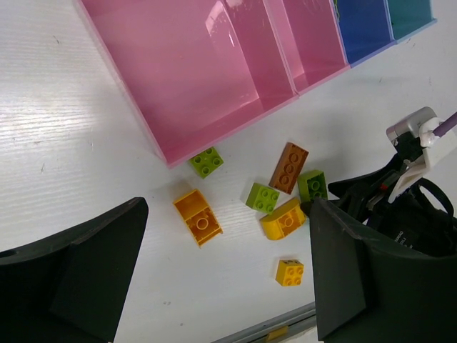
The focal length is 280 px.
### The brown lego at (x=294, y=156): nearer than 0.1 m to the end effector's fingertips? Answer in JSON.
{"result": false}

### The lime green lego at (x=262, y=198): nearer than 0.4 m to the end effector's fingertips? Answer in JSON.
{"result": true}

